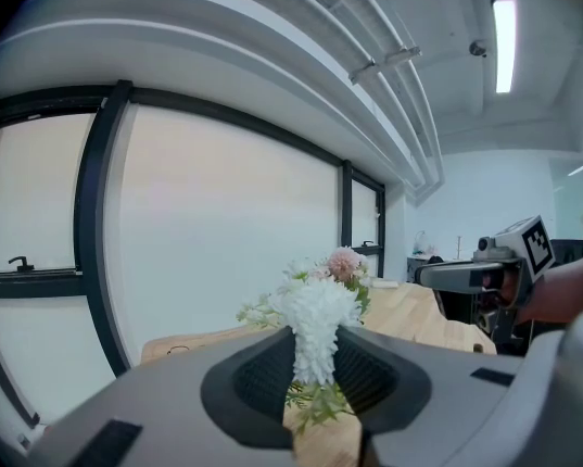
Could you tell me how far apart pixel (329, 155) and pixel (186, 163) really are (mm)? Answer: 1067 mm
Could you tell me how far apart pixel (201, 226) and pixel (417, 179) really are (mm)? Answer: 2792 mm
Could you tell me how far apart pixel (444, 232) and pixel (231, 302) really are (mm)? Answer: 3007 mm
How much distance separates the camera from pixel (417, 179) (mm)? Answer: 2039 mm
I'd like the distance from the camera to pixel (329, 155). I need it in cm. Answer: 130.9 cm
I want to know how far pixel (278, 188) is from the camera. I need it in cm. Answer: 107.5 cm
